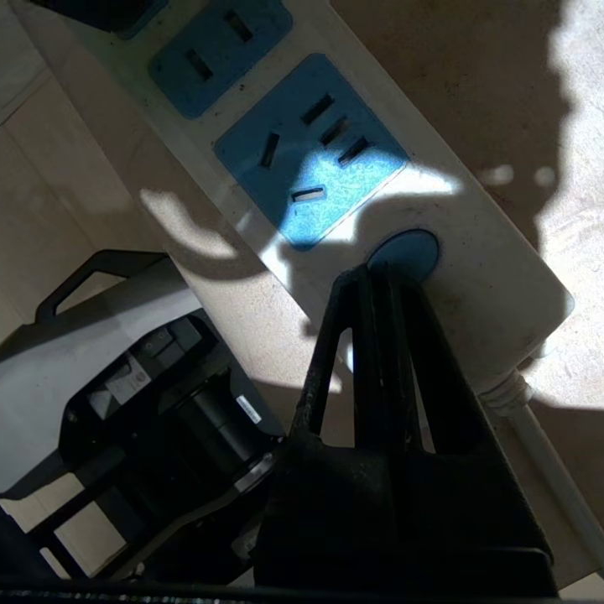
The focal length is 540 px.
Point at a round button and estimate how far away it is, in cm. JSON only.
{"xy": [405, 251], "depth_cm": 13.2}
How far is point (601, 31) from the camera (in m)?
0.13
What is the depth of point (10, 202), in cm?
100.1
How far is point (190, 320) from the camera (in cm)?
66.4
